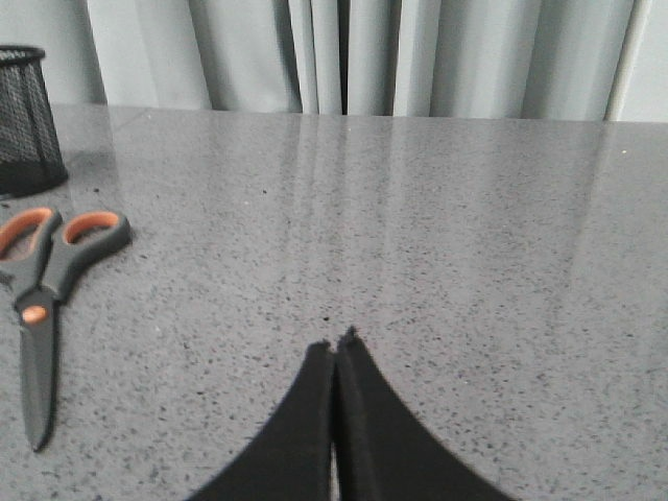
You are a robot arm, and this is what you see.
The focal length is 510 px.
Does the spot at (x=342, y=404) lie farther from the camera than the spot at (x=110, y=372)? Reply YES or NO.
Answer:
NO
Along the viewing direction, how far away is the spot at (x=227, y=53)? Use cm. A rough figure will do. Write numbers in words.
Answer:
sixty-six centimetres
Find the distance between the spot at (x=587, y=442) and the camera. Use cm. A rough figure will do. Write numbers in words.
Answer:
twenty centimetres
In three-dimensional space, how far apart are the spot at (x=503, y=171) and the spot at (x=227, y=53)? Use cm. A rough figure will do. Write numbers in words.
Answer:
thirty-nine centimetres
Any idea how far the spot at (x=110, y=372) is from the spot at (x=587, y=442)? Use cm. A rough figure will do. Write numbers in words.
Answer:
twenty centimetres
